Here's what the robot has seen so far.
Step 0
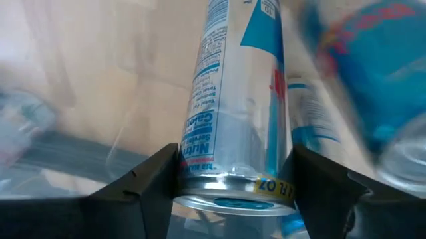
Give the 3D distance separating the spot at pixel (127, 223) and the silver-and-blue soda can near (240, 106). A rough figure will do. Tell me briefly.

Straight line: 6 centimeters.

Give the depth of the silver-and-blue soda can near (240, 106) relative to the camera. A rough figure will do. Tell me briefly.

Depth: 9 centimeters.

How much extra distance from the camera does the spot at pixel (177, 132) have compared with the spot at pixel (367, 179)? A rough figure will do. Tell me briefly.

Roughly 21 centimeters farther from the camera.

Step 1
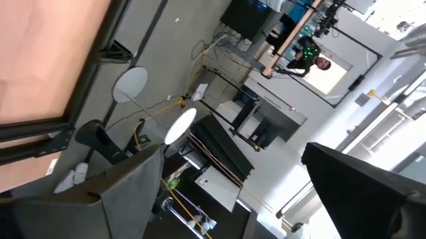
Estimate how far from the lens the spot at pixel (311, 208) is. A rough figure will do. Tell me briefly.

394 centimeters, roughly.

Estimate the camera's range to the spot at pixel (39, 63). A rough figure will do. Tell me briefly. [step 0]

Somewhere near 23 centimeters.

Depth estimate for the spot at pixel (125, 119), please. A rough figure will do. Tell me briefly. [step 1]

About 240 centimeters.

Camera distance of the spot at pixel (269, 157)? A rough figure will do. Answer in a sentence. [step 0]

I'd say 8 centimeters.

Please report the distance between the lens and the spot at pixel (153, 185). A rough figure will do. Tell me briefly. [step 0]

7 centimeters, roughly.

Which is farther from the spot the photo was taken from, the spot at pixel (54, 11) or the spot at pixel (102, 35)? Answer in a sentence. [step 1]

The spot at pixel (102, 35) is further away.

